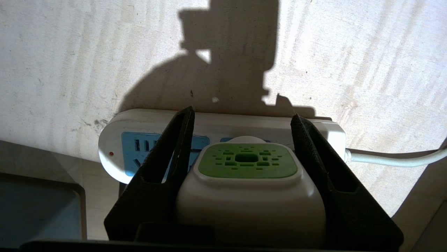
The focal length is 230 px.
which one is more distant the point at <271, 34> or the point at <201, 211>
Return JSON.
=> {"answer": "point at <271, 34>"}
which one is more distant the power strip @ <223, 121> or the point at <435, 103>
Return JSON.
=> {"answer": "point at <435, 103>"}
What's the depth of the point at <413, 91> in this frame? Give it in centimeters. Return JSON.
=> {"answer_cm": 18.4}
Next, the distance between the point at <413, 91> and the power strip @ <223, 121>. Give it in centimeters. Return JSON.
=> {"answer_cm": 16.0}
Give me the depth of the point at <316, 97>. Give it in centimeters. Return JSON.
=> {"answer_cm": 18.8}
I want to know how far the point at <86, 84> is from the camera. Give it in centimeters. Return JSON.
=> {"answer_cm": 18.9}
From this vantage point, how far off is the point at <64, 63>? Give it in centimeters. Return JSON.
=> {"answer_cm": 18.4}
